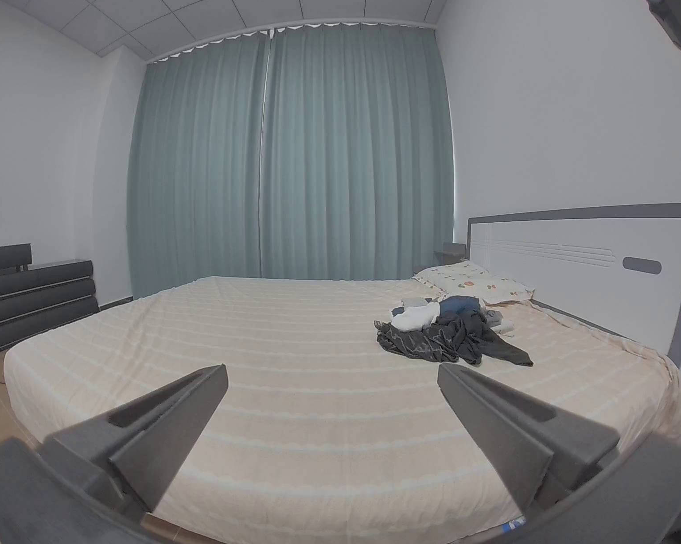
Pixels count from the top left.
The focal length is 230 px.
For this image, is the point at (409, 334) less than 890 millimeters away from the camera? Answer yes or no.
Yes.
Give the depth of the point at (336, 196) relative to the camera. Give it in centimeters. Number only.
186.7
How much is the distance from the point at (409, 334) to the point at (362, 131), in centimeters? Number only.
177.1
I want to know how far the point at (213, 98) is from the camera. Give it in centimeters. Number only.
168.7
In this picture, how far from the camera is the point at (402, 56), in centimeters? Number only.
161.5
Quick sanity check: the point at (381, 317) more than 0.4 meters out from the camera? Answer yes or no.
Yes.
